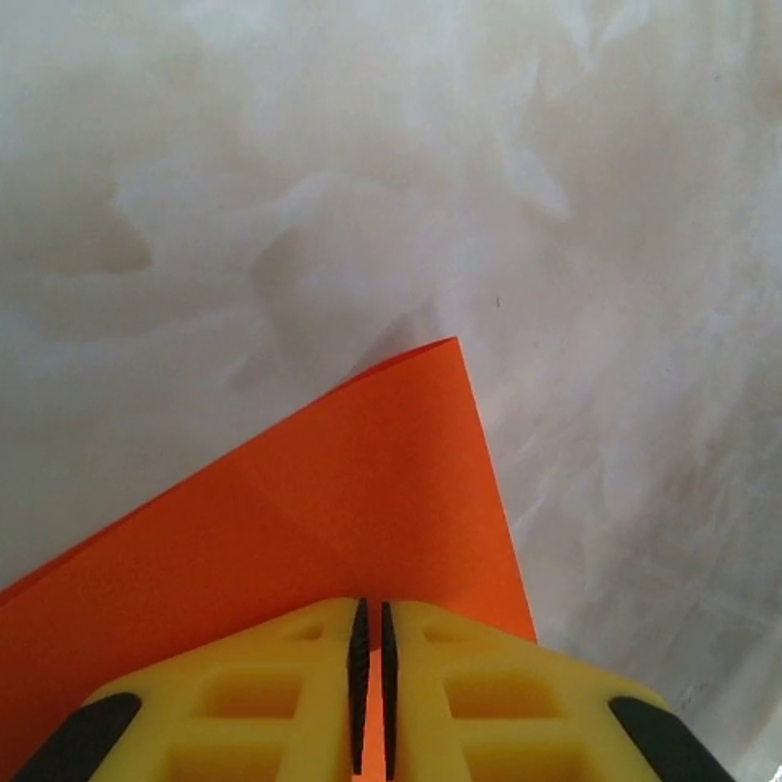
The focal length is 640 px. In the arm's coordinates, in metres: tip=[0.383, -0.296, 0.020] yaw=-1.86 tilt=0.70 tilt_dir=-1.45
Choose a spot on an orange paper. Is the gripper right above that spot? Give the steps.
Orange paper: pixel (364, 497)
Where the gripper would land: (372, 628)
Offset right in the picture ~ -0.002 m
Offset up in the picture ~ 0.020 m
Picture right, in the arm's axes = (cos(yaw), sin(yaw)) = (cos(-1.86), sin(-1.86)) = (-0.285, -0.958)
Picture up, in the arm's axes = (-sin(yaw), cos(yaw)) = (0.958, -0.285)
Move = offset right * picture right + offset up * picture up = -0.002 * (-0.285, -0.958) + 0.020 * (0.958, -0.285) = (0.020, -0.004) m
Goal = tip + move = (0.383, -0.296) + (0.020, -0.004) = (0.403, -0.300) m
Length of the move = sqrt(0.020**2 + (-0.004)**2) = 0.02040 m
Lined up (within 0.02 m)? 0.02040 >= 0.02, so no
